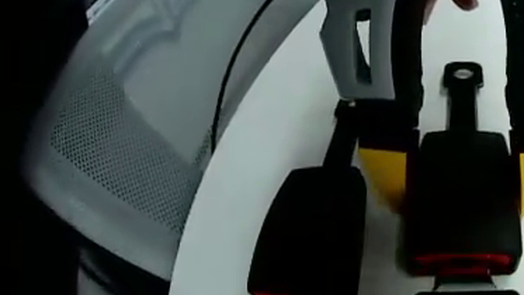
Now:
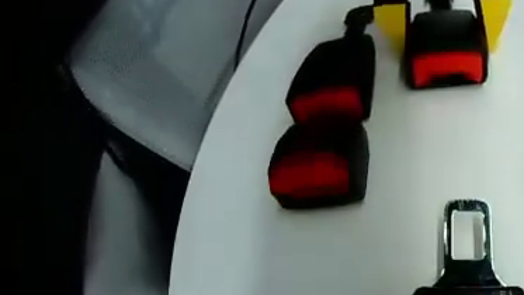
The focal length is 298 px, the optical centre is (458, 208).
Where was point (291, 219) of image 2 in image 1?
out of view
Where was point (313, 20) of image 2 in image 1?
[303, 98]
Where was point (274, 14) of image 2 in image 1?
[264, 72]
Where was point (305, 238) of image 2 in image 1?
out of view
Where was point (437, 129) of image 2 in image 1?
out of view
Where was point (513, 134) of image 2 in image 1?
out of view
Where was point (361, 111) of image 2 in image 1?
out of view
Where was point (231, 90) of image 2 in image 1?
[204, 190]
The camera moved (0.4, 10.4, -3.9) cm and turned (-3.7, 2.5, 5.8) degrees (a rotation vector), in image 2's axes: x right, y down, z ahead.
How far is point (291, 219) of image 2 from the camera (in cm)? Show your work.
Same point in image 1: out of view, so can't triangulate
Depth ~ 15.2 cm
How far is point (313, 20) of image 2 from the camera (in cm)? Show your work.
Same point in image 1: (303, 98)
Lens distortion: too large to triangulate
Depth ~ 23.5 cm
